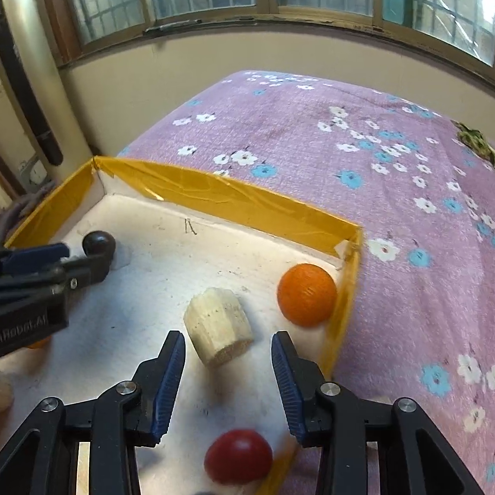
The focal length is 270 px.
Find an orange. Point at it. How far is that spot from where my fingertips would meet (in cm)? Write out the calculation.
Where the fingertips would meet: at (228, 342), depth ≈ 12.9 cm
Orange: at (305, 288), depth ≈ 13.4 cm
Forward = object depth - fingertip depth = 13.4 - 12.9 = 0.5 cm
Right of the fingertips ≈ 4.0 cm
Down from the fingertips ≈ -2.7 cm
Distance = √(forward² + right² + down²) = √(0.5² + 4.0² + (-2.7)²) = 4.9 cm
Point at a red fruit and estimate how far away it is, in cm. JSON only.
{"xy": [241, 457], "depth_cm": 9.3}
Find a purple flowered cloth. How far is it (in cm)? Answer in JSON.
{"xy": [449, 219], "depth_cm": 18.5}
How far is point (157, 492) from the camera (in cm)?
10.2
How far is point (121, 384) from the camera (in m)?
0.077
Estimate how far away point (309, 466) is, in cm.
10.6
